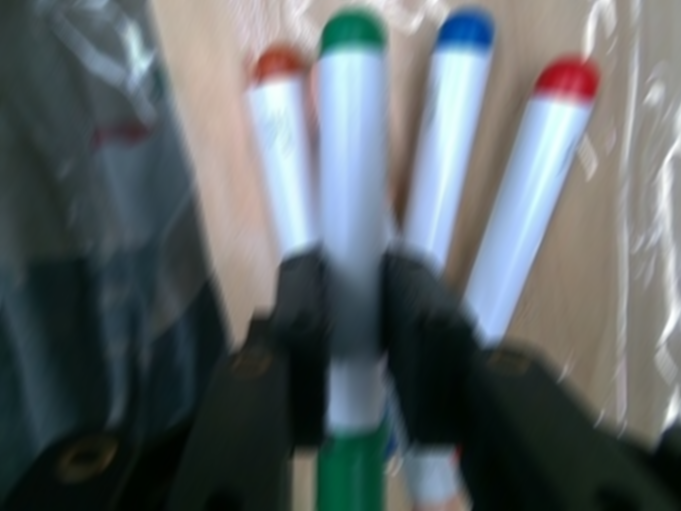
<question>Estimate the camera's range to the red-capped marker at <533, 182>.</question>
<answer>The z-distance from the camera to the red-capped marker at <533, 182> is 0.122 metres.</answer>
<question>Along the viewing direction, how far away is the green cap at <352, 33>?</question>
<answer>The green cap at <352, 33> sits 0.091 metres from the camera.</answer>
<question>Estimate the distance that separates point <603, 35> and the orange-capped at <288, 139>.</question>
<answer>The 3D distance between point <603, 35> and the orange-capped at <288, 139> comes to 0.086 metres.</answer>
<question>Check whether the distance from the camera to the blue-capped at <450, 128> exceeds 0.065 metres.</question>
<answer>Yep.</answer>
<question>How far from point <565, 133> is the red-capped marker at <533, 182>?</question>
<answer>Measured point to point, the red-capped marker at <533, 182> and point <565, 133> are 0.014 metres apart.</answer>
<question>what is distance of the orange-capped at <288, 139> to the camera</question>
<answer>From where the picture was taken, the orange-capped at <288, 139> is about 0.133 metres away.</answer>
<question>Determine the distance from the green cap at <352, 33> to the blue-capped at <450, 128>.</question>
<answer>The blue-capped at <450, 128> lies at a distance from the green cap at <352, 33> of about 0.045 metres.</answer>
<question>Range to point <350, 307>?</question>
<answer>The depth of point <350, 307> is 0.100 metres.</answer>
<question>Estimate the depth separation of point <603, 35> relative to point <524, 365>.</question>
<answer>The range offset of point <603, 35> beyond point <524, 365> is 0.050 metres.</answer>
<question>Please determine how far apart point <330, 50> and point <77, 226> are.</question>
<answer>In the real scene, point <330, 50> and point <77, 226> are separated by 0.145 metres, point to point.</answer>
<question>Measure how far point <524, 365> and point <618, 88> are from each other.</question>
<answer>Point <524, 365> and point <618, 88> are 0.091 metres apart.</answer>
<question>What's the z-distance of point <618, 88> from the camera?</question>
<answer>The range from the camera to point <618, 88> is 0.123 metres.</answer>
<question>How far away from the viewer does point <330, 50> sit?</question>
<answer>The estimated depth of point <330, 50> from the camera is 0.093 metres.</answer>
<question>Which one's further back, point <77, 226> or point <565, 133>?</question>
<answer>Ranking point <77, 226> and point <565, 133> by depth, the farther comes out as point <77, 226>.</answer>
